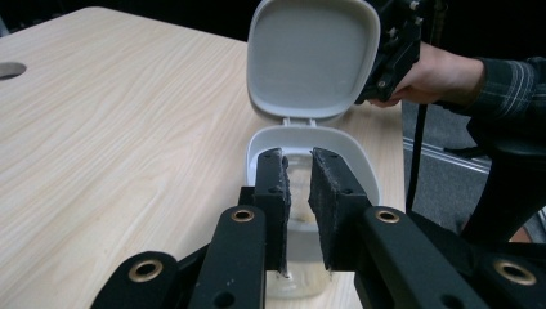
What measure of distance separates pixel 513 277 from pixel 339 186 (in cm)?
4.2

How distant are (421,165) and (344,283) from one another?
1.202m

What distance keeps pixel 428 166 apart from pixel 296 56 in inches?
50.48

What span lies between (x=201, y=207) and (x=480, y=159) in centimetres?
147.5

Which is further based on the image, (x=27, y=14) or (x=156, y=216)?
(x=27, y=14)

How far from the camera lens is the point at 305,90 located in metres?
0.183

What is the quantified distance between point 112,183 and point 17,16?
2.300 metres

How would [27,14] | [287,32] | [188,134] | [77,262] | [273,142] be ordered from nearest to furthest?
1. [287,32]
2. [273,142]
3. [77,262]
4. [188,134]
5. [27,14]

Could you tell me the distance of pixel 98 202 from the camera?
0.799 ft

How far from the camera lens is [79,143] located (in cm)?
28.9

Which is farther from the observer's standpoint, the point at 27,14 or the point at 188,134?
the point at 27,14

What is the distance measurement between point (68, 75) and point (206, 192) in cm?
27.5

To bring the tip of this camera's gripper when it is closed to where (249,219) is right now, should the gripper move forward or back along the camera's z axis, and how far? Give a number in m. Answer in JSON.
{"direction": "back", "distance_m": 0.043}

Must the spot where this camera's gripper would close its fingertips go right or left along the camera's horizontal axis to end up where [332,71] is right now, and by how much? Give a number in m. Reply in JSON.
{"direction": "right", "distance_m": 0.028}

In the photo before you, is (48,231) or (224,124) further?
(224,124)

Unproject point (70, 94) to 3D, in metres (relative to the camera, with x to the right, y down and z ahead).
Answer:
(-0.251, -0.074, 0.343)

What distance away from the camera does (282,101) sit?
0.186 m

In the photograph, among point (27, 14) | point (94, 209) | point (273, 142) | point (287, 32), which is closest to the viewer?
point (287, 32)

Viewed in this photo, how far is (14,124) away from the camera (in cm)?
29.8

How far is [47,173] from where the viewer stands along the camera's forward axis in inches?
10.18

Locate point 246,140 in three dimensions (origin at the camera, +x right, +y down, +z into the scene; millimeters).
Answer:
(-30, -16, 320)

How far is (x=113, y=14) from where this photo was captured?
52.3cm

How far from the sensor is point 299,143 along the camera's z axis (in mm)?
189

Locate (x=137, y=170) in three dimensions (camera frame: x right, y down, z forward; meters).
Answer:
(-0.133, 0.016, 0.273)

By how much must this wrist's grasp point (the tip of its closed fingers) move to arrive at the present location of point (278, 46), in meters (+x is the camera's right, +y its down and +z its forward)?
(-0.006, -0.070, 0.048)

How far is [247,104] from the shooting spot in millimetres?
369

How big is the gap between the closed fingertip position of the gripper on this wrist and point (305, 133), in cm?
7.6
